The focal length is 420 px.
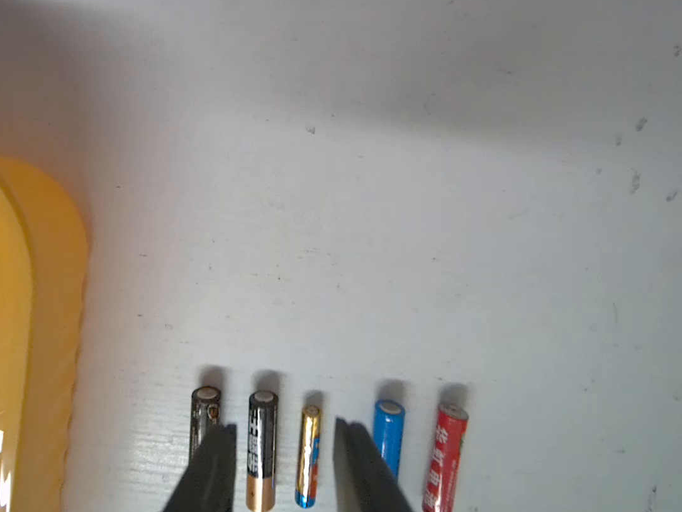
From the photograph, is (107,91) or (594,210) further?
(594,210)

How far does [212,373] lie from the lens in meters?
0.201

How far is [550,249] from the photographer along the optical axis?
0.214 m

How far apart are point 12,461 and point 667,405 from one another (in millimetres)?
277

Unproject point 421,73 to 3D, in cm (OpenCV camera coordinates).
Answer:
(3.5, -7.8, 19.3)

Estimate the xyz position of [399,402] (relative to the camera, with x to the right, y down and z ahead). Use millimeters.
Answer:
(25, 63, 216)

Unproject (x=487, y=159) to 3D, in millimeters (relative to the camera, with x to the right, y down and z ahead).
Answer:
(65, -42, 203)

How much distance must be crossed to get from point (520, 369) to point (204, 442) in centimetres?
17.3

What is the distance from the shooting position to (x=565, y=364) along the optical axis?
224 mm

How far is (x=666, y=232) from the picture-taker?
8.63 inches

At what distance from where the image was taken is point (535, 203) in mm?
209

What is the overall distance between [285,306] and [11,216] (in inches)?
4.60

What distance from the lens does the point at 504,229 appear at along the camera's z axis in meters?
0.209

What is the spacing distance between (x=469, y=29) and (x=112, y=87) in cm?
16.4

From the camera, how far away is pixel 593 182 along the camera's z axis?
21.1 cm

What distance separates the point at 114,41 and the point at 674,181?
0.263 m

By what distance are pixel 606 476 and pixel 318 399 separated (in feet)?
0.465

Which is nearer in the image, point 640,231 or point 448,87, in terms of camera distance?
point 448,87

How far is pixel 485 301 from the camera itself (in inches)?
8.41

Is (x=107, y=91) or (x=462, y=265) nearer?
(x=107, y=91)

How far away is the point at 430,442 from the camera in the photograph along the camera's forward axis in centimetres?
22.1
